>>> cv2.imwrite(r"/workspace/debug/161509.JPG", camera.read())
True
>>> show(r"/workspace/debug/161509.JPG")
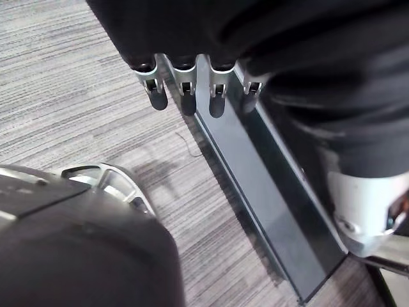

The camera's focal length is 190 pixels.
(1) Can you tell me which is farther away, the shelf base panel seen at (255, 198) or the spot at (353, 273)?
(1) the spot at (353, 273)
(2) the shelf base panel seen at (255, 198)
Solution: (1)
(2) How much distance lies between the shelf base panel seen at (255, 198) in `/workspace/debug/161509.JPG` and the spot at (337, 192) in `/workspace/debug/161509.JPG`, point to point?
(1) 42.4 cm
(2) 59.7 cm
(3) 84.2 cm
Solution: (1)
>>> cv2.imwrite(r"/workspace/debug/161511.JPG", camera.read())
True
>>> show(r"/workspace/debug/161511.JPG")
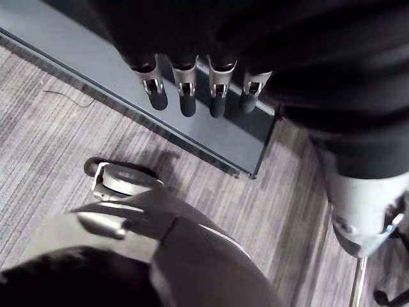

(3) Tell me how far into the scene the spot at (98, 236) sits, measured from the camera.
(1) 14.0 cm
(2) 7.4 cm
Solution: (1)
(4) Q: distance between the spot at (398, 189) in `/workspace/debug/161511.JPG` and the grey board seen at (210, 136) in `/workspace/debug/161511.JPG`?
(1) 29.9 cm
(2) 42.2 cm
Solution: (2)
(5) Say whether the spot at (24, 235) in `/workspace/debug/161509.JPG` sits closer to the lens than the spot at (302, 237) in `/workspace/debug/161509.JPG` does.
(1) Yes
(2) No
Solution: (1)
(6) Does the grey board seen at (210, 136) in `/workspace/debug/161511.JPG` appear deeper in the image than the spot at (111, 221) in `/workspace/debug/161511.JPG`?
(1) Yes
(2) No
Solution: (1)
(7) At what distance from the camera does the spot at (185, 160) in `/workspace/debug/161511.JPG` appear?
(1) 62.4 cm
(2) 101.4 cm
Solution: (1)
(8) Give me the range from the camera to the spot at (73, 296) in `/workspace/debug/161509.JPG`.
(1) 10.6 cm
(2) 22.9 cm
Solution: (1)
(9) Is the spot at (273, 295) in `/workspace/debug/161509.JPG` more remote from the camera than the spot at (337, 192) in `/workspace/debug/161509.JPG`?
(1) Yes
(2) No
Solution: (1)
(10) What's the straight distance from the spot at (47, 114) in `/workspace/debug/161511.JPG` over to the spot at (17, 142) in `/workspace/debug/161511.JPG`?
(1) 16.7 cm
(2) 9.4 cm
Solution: (2)
